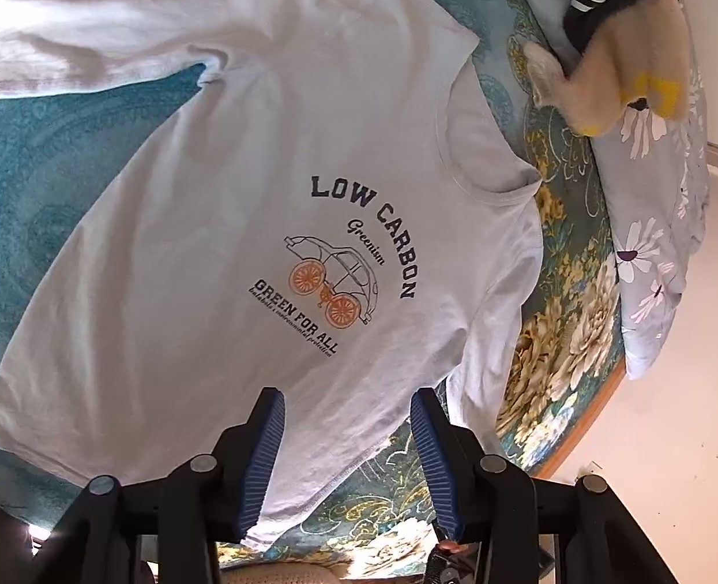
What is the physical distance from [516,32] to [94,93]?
0.372 metres

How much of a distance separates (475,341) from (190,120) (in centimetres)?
34.1

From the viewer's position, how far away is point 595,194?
420 mm

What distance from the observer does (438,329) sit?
33.9 cm

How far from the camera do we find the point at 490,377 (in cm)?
42.6

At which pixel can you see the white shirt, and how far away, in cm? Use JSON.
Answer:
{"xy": [235, 220], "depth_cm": 21.1}

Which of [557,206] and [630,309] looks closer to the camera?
[557,206]

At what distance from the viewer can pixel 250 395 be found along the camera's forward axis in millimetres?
261

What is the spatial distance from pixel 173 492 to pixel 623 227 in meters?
0.629

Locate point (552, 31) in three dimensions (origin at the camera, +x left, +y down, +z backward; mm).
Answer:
(-216, -284, -267)

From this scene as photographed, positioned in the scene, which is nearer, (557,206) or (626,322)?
(557,206)

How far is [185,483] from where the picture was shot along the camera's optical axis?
0.221ft

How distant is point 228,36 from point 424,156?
171 mm

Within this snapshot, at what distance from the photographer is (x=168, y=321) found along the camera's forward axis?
20.9 centimetres

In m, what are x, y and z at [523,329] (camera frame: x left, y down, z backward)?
(-0.220, 0.049, -0.436)

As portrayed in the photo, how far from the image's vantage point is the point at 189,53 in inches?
6.26

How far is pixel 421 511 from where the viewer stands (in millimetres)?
505
